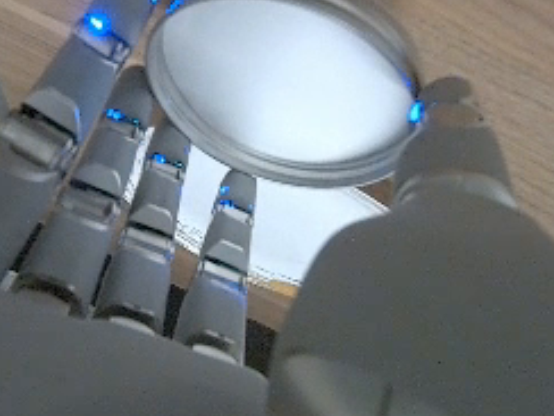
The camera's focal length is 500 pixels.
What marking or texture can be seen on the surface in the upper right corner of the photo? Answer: The surface shows a light brown wood grain.
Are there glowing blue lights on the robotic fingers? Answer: Yes, there are.
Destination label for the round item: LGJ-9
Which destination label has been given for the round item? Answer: LGJ-9
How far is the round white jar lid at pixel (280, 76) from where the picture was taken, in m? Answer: 0.144
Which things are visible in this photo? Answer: A grey robotic hand, a round object with a silvery rim and a pale face, a bright white flat area, and a wood-grained surface are visible.
